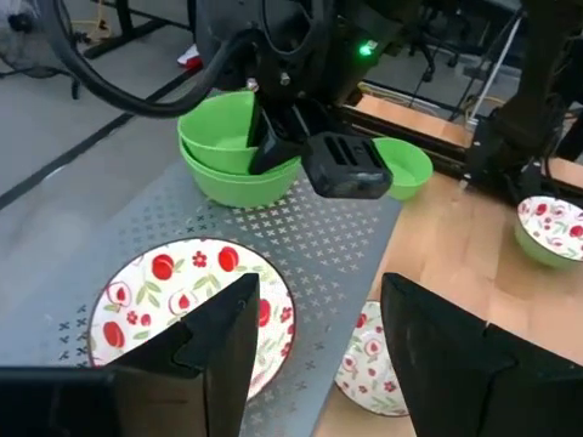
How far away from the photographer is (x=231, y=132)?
0.402 m

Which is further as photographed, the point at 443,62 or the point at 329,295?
the point at 443,62

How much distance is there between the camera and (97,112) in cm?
213.7

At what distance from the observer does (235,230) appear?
1.172ft

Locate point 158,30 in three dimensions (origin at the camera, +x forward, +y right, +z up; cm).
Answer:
(291.5, -99.1, 139.6)

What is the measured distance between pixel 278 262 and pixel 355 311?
0.076 metres

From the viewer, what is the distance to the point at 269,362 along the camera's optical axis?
232 millimetres

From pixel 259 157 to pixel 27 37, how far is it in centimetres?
245.4

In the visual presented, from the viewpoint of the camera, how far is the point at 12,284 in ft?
4.504

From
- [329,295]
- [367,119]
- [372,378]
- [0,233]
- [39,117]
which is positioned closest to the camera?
[329,295]

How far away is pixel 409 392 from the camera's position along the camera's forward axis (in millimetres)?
87

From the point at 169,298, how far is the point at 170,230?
9.4 centimetres

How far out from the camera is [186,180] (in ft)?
1.295

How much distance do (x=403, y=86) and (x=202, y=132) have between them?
99.93 inches

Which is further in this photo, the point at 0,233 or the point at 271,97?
the point at 0,233

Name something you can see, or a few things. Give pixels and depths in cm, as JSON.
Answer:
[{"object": "speckled bowl", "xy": [561, 230], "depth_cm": 59.2}]

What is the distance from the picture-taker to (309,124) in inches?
9.96

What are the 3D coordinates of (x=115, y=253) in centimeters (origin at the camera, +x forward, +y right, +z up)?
(32.5, -14.6, -2.9)
